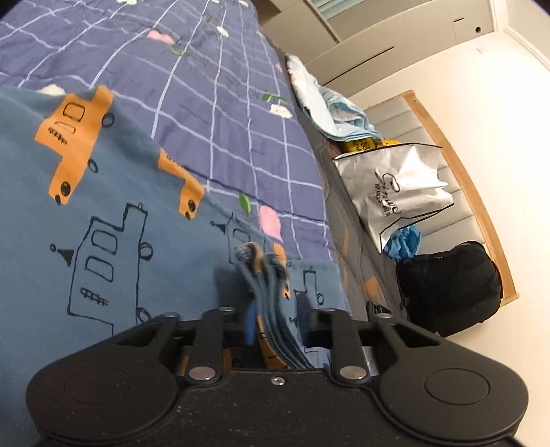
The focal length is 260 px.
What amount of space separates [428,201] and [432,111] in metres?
1.264

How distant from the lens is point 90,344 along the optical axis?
0.291 ft

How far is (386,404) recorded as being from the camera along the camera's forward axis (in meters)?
0.047

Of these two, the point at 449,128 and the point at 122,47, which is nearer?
the point at 122,47

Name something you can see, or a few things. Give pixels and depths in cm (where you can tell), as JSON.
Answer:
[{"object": "light blue cloth", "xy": [330, 110]}, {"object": "white shopping bag", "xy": [395, 193], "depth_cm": 68.1}, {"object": "pants", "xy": [113, 206], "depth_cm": 12.8}, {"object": "wooden headboard", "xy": [457, 172], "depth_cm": 117.2}, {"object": "black backpack", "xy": [454, 285], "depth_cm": 71.6}]

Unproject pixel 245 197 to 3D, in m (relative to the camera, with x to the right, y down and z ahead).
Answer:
(-0.033, -0.039, 0.253)

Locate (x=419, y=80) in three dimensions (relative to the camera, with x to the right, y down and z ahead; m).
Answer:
(1.143, -1.269, 1.567)

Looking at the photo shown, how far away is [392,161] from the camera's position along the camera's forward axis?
69.3cm

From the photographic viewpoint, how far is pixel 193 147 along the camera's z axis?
0.212 m

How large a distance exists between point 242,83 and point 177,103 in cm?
20.7

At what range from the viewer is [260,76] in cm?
42.3

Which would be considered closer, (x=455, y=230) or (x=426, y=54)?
(x=455, y=230)

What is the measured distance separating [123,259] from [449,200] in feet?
2.869

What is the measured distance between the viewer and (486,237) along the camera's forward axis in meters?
1.018

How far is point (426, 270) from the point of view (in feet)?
2.755

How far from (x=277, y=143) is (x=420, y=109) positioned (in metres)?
1.566

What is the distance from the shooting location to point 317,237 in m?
0.342

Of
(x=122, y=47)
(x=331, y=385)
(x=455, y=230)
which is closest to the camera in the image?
(x=331, y=385)
